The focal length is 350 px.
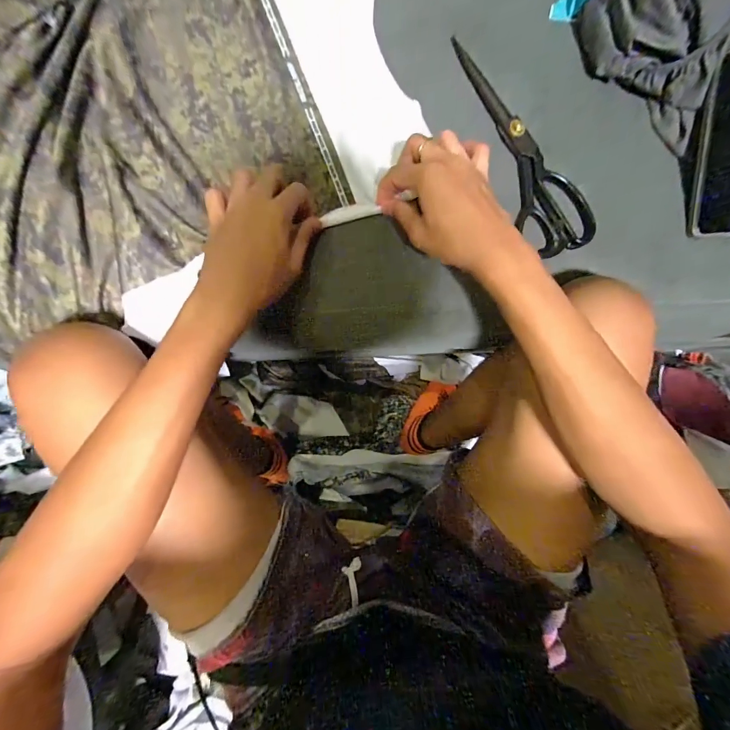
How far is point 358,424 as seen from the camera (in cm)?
64.9

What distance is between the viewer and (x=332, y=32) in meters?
0.350

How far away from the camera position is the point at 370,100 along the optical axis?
0.346 metres

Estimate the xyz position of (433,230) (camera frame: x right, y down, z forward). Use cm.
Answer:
(5.5, -10.8, 27.9)

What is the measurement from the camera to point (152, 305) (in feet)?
1.029

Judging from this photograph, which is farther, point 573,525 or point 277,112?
point 573,525

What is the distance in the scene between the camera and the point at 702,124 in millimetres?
346

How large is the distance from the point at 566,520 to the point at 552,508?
2.1cm

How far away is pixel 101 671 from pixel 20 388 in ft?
1.756

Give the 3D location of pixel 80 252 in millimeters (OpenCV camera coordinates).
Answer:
(-251, -99, 306)

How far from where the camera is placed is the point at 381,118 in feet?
1.135

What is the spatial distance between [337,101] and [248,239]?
0.187 metres

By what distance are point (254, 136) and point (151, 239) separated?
139 mm

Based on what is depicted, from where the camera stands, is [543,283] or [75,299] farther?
[75,299]

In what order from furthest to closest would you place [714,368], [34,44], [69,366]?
[714,368]
[34,44]
[69,366]

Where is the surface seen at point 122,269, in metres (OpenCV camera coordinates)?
(-0.215, -0.084, 0.308)

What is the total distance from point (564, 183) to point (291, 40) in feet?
1.007

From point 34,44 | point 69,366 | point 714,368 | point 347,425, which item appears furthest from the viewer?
point 714,368

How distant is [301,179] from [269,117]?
0.067 m

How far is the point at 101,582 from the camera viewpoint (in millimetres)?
221

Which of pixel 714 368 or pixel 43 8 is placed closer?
pixel 43 8

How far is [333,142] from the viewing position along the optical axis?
1.100ft

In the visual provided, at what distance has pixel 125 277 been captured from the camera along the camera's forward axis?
31.0cm
